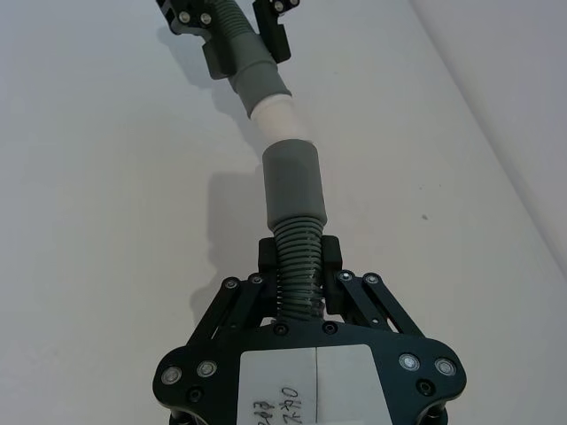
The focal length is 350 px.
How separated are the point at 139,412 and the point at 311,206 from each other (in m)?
0.147

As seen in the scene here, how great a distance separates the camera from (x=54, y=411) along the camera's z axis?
17.9 cm

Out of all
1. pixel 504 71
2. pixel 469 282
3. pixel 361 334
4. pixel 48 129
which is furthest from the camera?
pixel 504 71

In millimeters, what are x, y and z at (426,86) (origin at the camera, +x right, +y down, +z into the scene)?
(188, -168, 460)

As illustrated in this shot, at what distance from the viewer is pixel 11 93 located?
9.44 inches

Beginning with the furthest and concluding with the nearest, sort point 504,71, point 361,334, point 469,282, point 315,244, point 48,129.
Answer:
1. point 504,71
2. point 469,282
3. point 48,129
4. point 315,244
5. point 361,334

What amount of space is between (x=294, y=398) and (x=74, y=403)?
151 mm

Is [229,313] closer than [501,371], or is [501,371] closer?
[229,313]

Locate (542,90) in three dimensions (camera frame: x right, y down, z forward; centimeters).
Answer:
(32.2, -15.3, 43.1)

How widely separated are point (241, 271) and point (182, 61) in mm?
189

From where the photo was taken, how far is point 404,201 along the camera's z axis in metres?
0.356

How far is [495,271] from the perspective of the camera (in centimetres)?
36.0

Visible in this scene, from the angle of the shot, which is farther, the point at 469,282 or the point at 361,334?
the point at 469,282

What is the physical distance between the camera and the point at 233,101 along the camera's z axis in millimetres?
301

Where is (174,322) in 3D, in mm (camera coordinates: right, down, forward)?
(-69, 69, 216)

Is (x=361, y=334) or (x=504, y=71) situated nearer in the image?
(x=361, y=334)

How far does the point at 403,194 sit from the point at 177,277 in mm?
242

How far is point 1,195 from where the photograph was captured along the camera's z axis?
21.2 centimetres

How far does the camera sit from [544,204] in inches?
17.51

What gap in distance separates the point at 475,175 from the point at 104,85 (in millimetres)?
407

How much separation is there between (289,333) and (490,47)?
1.737 ft

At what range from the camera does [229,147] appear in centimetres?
28.1

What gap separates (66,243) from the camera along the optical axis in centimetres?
21.4
